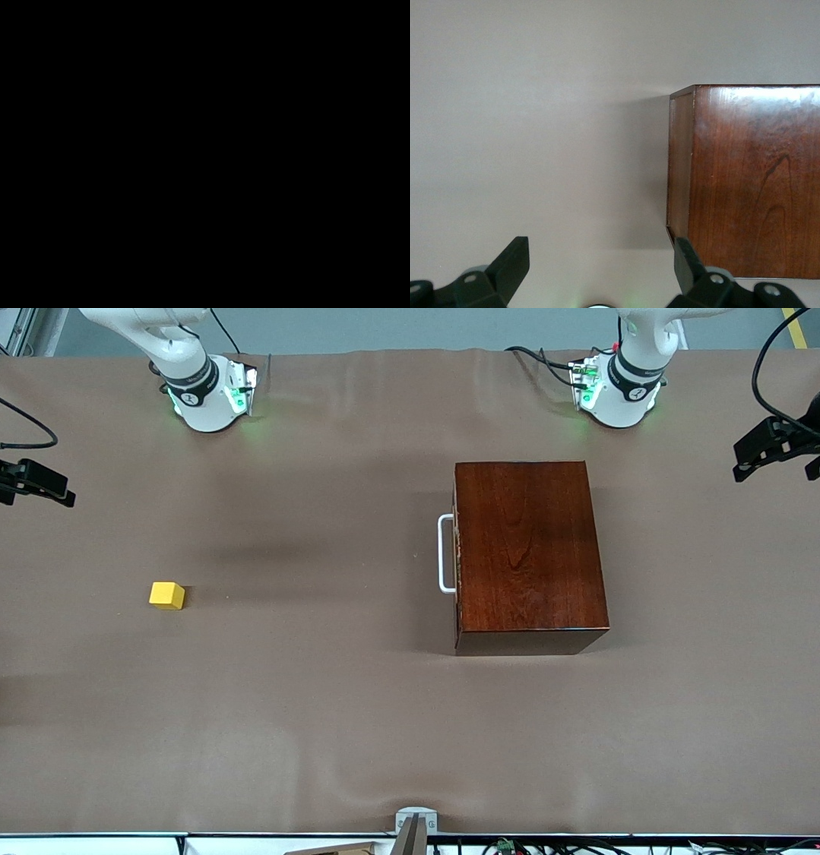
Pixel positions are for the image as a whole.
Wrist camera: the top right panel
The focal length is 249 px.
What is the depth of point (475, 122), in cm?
63.0
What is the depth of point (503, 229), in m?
0.674
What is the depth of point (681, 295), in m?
0.090
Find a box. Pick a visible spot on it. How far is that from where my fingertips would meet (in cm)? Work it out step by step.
Where the fingertips would meet: pixel (601, 250), depth ≈ 16.4 cm
Box: pixel (749, 180), depth ≈ 42.2 cm
Ahead = object depth - fingertip depth = 42.2 - 16.4 = 25.8 cm
Right of the fingertips ≈ 23.7 cm
Down from the fingertips ≈ -2.1 cm
Distance = sqrt(ahead^2 + right^2 + down^2) = sqrt(25.8^2 + 23.7^2 + (-2.1)^2) = 35.1 cm
